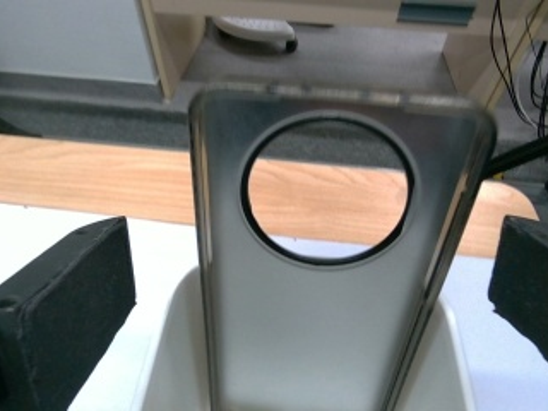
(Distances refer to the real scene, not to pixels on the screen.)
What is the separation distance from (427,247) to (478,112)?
38 millimetres

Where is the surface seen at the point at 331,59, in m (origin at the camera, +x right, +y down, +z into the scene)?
(0.253, -0.645, 1.634)

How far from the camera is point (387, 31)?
180.4 cm

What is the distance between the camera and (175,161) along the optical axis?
0.342 m

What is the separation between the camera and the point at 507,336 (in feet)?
0.702

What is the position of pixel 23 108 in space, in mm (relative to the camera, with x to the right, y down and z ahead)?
(-966, -373, 1430)

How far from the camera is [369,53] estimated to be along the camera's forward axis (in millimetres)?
1662

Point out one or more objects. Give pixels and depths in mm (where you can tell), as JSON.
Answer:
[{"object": "long white tray", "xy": [454, 360], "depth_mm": 116}, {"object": "clear phone case", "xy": [317, 334]}]

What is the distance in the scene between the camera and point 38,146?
1.142 feet

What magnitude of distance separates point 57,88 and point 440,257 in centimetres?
176.0

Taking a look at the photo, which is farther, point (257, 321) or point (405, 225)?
point (257, 321)

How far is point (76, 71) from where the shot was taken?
1429 mm

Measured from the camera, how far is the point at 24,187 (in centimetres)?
30.6

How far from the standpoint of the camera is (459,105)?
3.21 inches

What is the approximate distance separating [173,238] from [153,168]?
0.321ft

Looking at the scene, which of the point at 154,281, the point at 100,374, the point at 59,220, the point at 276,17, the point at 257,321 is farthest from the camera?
the point at 276,17

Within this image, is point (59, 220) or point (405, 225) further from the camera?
point (59, 220)

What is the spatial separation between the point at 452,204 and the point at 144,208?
0.807ft
